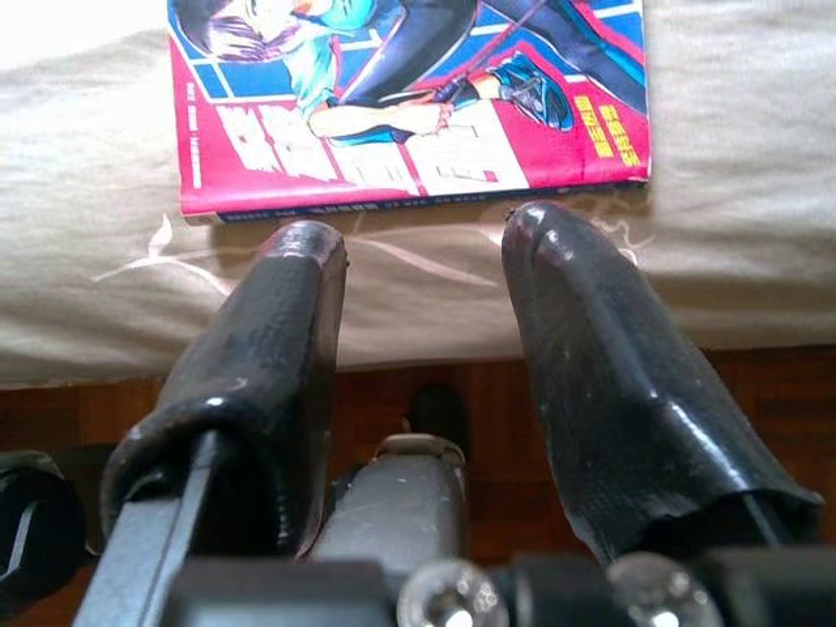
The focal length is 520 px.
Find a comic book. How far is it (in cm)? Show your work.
Position in the image: (318, 105)
Edge pixels: (176, 112), (644, 86)
Apparent size = sqrt((644 - 176)^2 + (112 - 86)^2) = 469 px
Actual size: about 21.8 cm
Depth = focal length * actual size / apparent size = 520 * 21.8 / 469 = 24.2 cm
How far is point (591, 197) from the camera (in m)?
0.24
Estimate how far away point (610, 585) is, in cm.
5.1
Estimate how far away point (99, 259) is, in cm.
26.2
